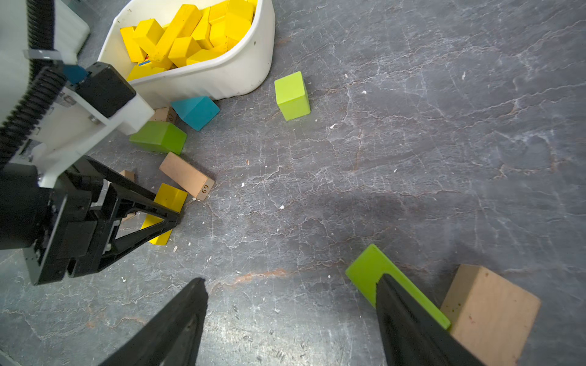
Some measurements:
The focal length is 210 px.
If you rotated the image a half turn, which side of the tan block near (491, 310) would the green block near (290, 85) be on, left or right?
Right

With depth measured from the camera, does `depth(the green block near (290, 85)) < depth(the tan block near (491, 310))` hold?
No

If a torch held at the camera lights two identical objects, which ends up lit more strongly, the tan block near (491, 310) or the green block near (290, 85)?
The tan block

Trimming the image upward from its lower edge, which of the green block near (290, 85) or the tan block near (491, 310) is the last to be trimmed off?
The green block

Which side of the image has the tan block near (491, 310) in it, left or right?
Right

